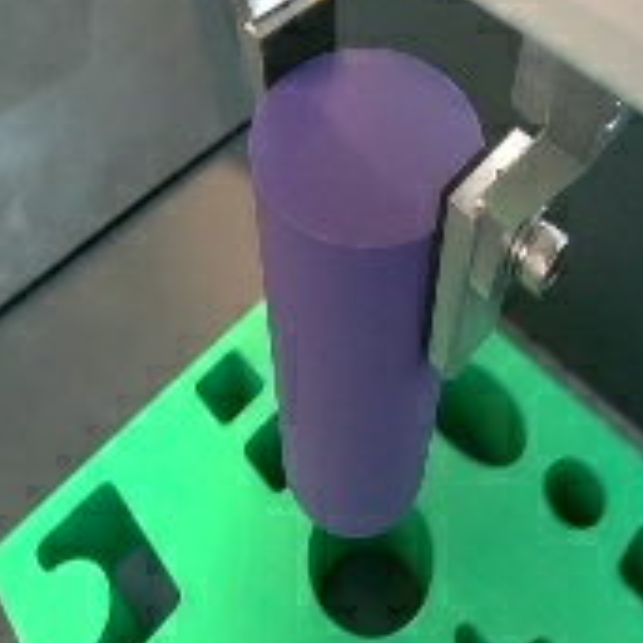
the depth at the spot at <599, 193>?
28.8 cm
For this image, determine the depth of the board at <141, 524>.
25.6 cm
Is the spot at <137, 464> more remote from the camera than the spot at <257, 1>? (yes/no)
yes
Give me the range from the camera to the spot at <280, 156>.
12.6 cm
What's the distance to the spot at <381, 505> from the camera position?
17.7 cm
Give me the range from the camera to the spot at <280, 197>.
12.0 cm
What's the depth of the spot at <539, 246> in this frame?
10.7 cm
